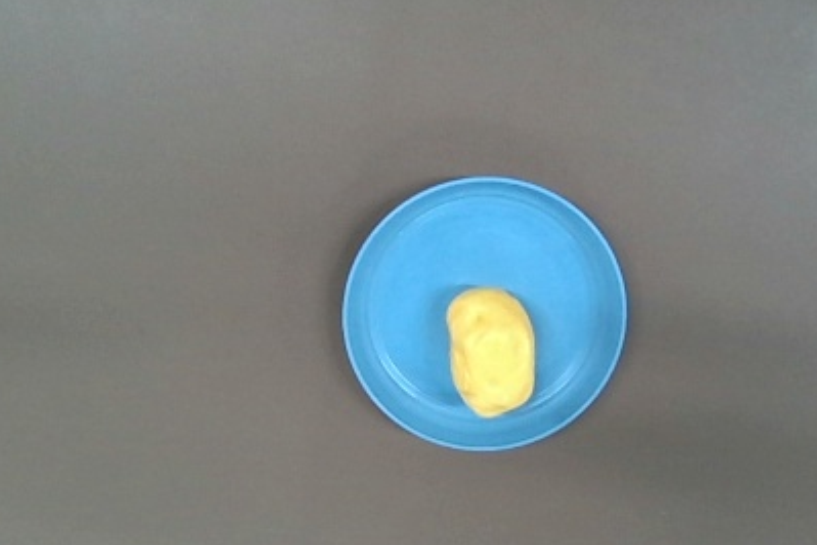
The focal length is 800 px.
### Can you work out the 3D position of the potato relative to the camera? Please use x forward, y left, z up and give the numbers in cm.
(53.2, -3.3, -4.2)

